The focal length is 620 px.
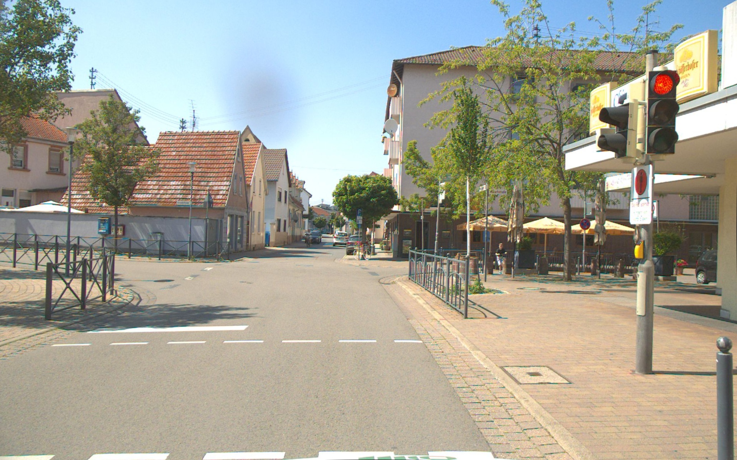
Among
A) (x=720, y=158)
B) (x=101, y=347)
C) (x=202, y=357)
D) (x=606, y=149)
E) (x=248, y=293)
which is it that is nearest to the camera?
(x=606, y=149)

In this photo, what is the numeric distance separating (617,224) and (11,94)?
31.2 m

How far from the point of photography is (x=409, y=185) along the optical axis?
133 ft

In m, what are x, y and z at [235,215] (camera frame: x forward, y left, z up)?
(40.43, 9.06, 0.68)

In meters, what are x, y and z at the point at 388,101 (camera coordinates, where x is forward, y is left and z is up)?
(51.27, -1.16, 9.87)

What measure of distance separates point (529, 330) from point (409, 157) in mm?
27363

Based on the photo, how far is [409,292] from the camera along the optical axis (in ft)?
52.8

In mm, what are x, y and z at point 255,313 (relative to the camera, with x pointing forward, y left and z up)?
(11707, 2260, -1570)

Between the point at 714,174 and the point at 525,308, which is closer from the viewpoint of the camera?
the point at 525,308

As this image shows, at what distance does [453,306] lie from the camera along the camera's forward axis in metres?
12.3

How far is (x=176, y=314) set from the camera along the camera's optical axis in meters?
11.8

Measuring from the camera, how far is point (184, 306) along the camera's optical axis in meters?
13.3

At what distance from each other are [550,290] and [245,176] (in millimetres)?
30308

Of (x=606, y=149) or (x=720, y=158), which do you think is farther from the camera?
(x=720, y=158)

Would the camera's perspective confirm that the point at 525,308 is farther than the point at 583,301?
No

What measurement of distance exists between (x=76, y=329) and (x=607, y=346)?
310 inches

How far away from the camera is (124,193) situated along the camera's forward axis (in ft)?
108

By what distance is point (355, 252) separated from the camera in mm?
39067

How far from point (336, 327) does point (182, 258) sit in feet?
74.9

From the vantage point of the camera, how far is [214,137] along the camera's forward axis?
134 ft

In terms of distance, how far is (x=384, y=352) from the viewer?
7624 millimetres

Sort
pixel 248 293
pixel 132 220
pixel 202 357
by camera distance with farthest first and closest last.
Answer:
pixel 132 220 → pixel 248 293 → pixel 202 357

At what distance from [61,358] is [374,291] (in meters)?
9.93
